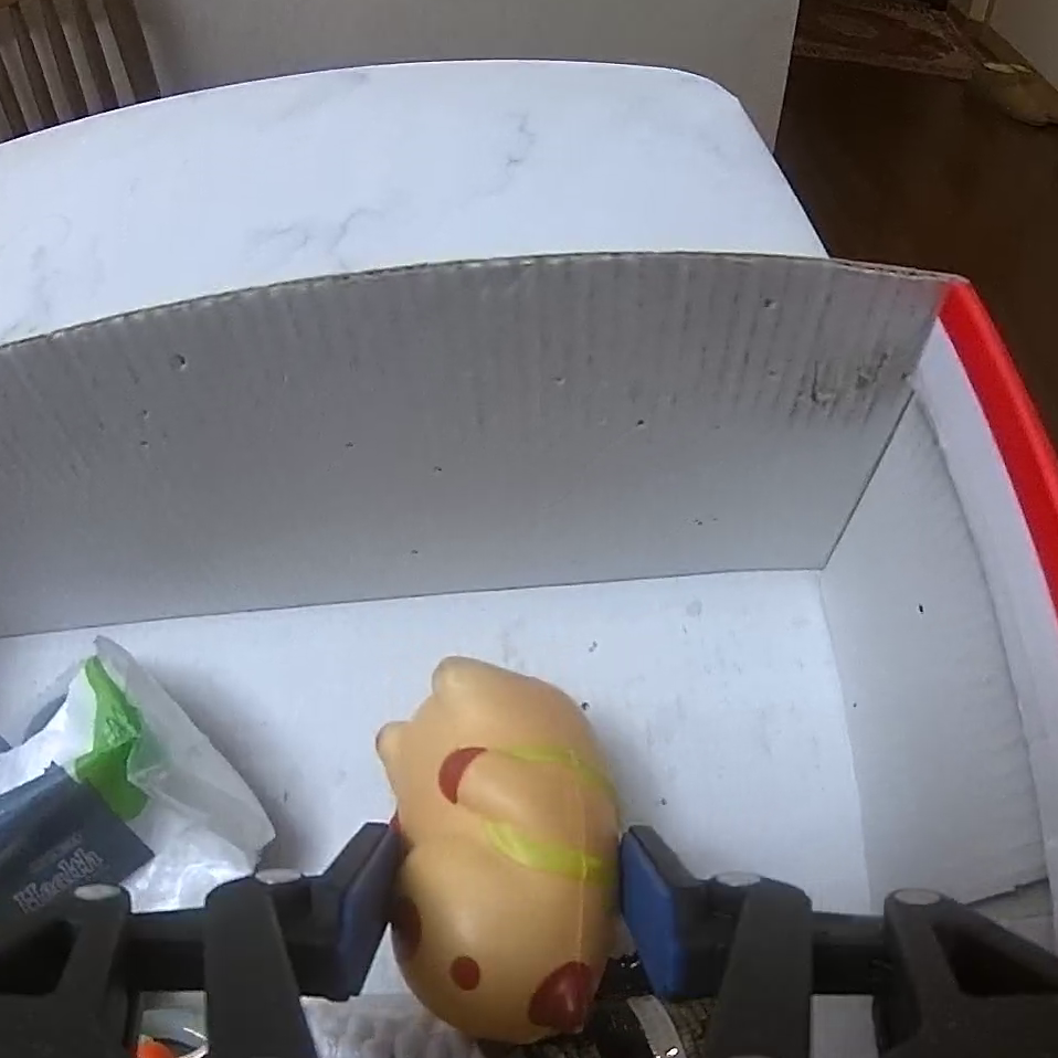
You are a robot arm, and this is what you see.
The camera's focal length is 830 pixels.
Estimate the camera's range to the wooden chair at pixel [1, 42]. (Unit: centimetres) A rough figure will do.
72 centimetres

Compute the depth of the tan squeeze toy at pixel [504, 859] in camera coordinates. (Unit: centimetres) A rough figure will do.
13 centimetres

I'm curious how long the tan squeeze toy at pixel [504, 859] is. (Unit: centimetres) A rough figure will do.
7 centimetres

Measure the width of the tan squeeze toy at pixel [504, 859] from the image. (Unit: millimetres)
36 millimetres

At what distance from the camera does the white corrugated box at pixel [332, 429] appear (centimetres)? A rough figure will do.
16 centimetres

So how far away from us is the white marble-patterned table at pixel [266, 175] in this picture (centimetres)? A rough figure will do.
31 centimetres

